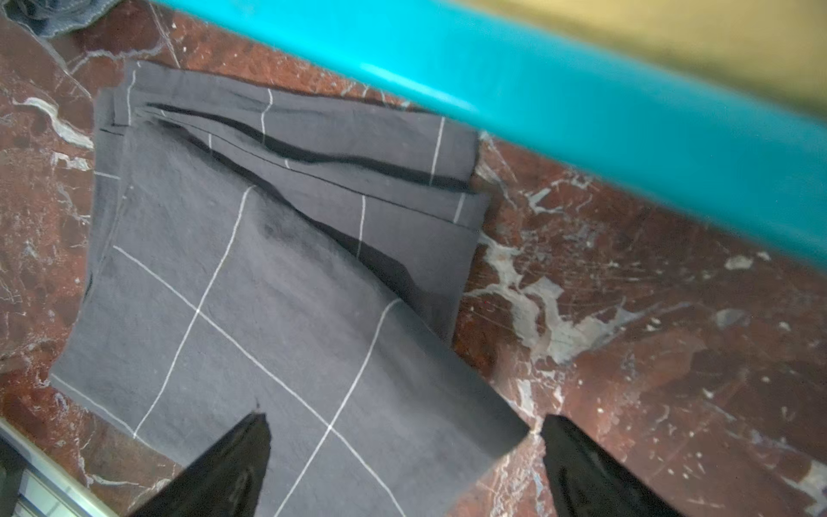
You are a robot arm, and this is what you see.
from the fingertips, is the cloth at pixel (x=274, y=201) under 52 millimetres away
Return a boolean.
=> false
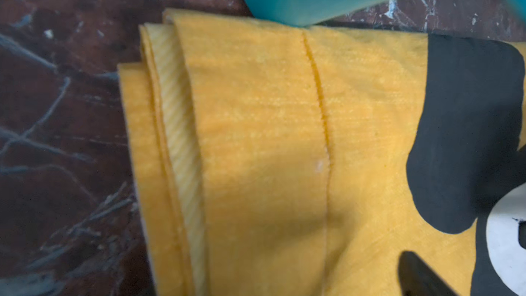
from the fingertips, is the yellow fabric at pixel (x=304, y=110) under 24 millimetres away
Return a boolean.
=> false
